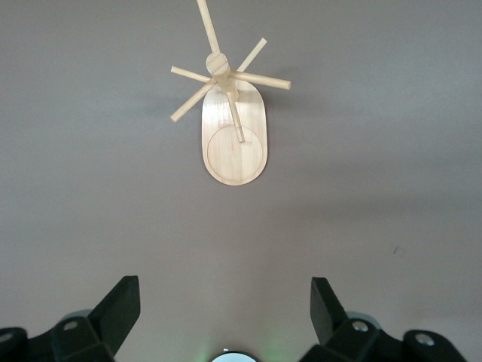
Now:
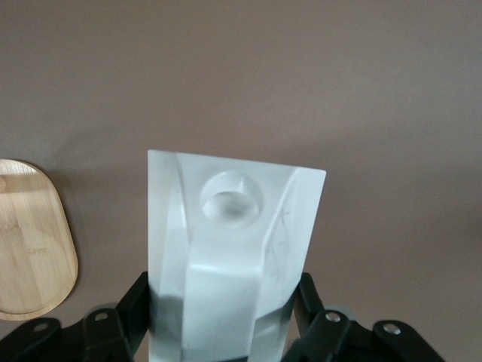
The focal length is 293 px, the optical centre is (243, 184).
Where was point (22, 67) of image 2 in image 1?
[260, 21]
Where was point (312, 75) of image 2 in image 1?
[462, 43]
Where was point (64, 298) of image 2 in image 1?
[255, 177]
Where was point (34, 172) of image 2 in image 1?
[255, 90]
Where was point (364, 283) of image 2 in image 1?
[466, 219]
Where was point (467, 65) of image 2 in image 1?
out of view
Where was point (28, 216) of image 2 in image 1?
[246, 119]
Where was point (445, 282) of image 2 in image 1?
out of view
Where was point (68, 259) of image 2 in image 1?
[263, 152]
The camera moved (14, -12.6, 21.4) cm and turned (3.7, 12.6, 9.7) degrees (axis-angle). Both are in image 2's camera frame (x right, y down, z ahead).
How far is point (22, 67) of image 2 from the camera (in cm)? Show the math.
Same point in image 1: (260, 21)
Lens distortion: small
Without the rotation = (260, 21) rotated by (-3.7, -12.6, -9.7) degrees = (170, 47)
Parallax in x = 170 - 22 = 148 px
Pixels from centre = 170 - 243 = -73 px
Depth = (focal length * move right - pixels from centre * move ahead) / parallax = (293 * 14 - (-73) * 21.4) / 148 = (4102 - (-1562.2)) / 148 = 5664.2 / 148 = 38.3 cm
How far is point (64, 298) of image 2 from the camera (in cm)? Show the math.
Same point in image 1: (255, 177)
Lens distortion: small
Without the rotation = (255, 177) rotated by (-3.7, -12.6, -9.7) degrees = (191, 200)
Parallax in x = 191 - 64 = 127 px
Pixels from centre = 191 - 243 = -52 px
Depth = (focal length * move right - pixels from centre * move ahead) / parallax = (293 * 14 - (-52) * 21.4) / 127 = (4102 - (-1112.8)) / 127 = 5214.8 / 127 = 41.1 cm
